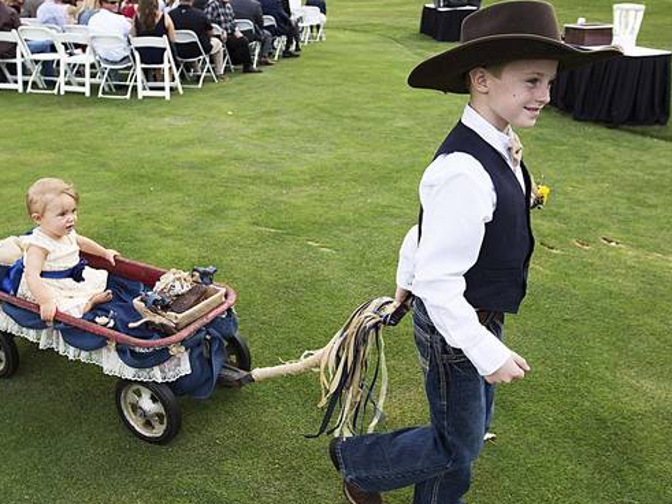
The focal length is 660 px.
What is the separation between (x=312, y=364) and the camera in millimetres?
2758

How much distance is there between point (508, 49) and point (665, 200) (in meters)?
5.22

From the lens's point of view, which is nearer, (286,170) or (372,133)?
(286,170)

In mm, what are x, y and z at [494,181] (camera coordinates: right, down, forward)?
(464, -211, 1950)

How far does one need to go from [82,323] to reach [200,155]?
442 cm

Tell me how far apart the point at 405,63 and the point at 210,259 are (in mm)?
10373

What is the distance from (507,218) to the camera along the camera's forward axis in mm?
2000

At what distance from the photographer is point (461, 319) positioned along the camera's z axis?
1898 millimetres

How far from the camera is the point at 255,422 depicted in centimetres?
319

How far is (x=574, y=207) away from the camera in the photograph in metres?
6.10

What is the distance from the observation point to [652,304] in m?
4.44

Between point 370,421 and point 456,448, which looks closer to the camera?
point 456,448

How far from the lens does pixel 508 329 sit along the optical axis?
13.3ft

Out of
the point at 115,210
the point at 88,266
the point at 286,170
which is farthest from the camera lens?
the point at 286,170

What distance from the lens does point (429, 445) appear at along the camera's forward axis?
94.2 inches

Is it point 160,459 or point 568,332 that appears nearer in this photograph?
point 160,459

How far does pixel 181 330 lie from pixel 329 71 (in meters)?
10.6

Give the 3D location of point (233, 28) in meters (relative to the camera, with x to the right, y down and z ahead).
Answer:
(-1.93, -4.20, 12.01)

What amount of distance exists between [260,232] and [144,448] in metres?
2.42

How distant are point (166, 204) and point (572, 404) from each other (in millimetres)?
3663

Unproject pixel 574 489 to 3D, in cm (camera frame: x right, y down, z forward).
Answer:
(101, 100, 292)

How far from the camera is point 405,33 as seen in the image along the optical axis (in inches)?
772

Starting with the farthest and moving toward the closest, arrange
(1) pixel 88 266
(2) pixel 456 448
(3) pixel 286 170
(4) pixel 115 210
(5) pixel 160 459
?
(3) pixel 286 170 > (4) pixel 115 210 > (1) pixel 88 266 > (5) pixel 160 459 > (2) pixel 456 448
